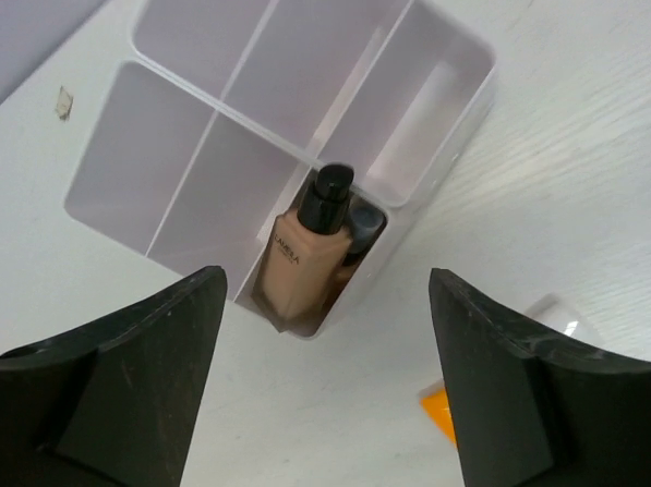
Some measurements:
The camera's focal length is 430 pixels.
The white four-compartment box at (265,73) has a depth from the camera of 23 cm.
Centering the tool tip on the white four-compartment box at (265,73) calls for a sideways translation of 4 cm left.
